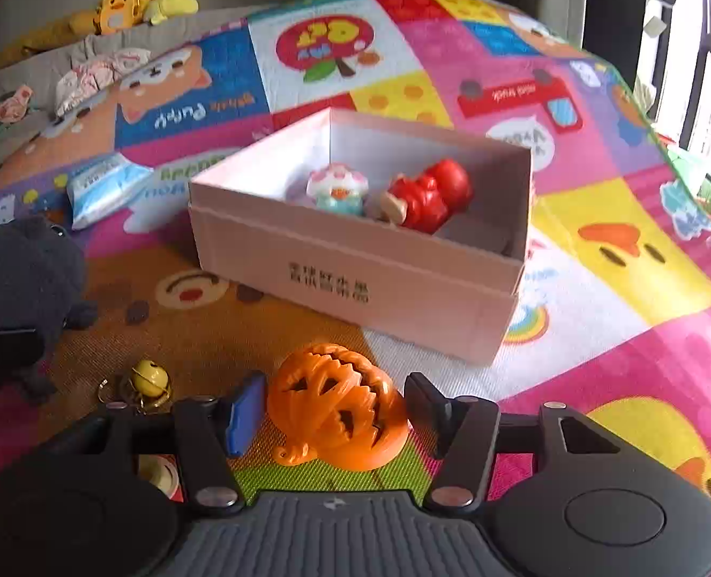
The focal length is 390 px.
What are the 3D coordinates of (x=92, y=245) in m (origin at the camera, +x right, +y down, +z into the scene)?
(-0.226, -0.037, 0.291)

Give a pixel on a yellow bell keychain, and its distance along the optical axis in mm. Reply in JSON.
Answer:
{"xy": [148, 379], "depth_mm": 173}

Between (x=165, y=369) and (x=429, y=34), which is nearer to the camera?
(x=165, y=369)

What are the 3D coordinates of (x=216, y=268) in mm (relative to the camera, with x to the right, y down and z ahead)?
(-93, -13, 257)

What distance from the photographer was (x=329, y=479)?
15.9cm

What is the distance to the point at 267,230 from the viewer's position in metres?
0.216

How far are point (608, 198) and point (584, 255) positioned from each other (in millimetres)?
148

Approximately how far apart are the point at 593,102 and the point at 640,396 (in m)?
0.409

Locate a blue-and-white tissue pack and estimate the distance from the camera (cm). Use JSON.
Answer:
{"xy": [102, 186], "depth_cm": 29.8}

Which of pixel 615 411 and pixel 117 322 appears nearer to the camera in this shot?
pixel 615 411

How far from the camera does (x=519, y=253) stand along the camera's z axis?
19.5 centimetres

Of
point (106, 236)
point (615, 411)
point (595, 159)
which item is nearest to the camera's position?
point (615, 411)

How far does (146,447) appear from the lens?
0.262 feet

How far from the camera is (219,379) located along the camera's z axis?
0.647 ft

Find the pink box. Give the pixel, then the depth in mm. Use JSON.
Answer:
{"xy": [356, 277], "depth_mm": 210}

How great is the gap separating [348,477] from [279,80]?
17.90 inches

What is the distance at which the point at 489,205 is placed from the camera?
320 mm

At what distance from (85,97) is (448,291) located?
4.113ft

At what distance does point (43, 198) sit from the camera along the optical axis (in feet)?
1.152

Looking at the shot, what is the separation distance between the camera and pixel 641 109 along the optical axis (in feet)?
1.383

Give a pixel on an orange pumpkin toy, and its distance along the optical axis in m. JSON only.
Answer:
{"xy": [340, 416], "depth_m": 0.136}
